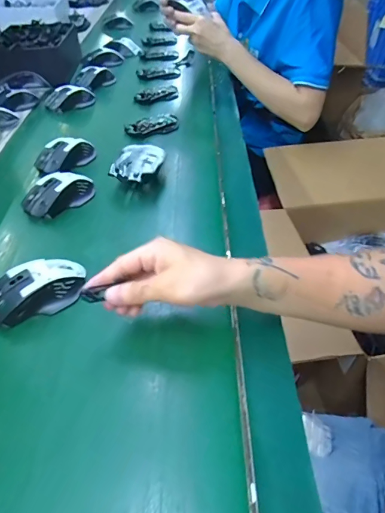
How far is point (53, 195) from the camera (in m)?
0.536
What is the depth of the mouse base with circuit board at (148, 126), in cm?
72.6
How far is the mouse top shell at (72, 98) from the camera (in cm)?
80.5
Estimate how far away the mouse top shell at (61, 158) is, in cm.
63.2
